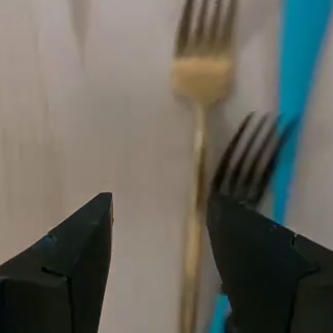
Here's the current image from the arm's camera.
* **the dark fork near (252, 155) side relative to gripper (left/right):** right
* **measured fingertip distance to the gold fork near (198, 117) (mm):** 48
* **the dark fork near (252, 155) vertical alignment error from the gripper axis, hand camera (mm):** 4 up
